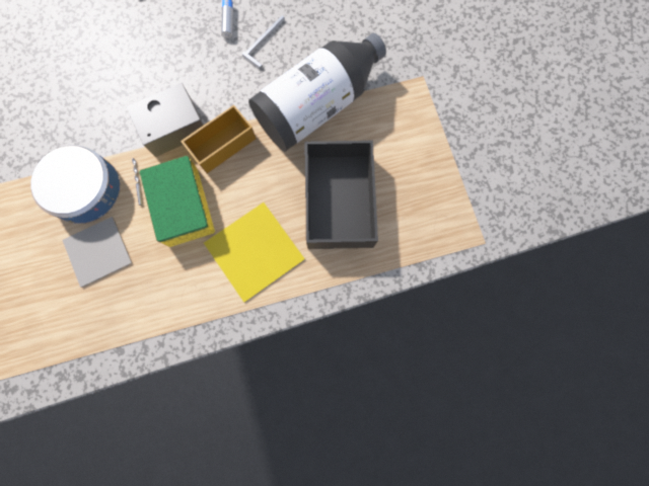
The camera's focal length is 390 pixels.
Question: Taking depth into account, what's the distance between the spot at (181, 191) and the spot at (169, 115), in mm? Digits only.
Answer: 94

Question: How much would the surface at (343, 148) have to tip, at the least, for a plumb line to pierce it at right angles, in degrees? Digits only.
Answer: 89

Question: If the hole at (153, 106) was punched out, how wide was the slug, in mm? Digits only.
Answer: 16

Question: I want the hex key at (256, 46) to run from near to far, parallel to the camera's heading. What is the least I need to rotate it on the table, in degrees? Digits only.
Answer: 40

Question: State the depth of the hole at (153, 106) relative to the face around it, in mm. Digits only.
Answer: 5

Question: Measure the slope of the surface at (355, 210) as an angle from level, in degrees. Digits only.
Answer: 0

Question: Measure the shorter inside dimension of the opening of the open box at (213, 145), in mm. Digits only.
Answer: 33

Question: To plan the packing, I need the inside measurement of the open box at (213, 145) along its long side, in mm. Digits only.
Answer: 71

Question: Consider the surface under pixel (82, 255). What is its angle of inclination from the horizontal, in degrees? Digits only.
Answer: 0

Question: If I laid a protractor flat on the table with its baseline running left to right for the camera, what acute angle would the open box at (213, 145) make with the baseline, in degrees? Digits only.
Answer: 38

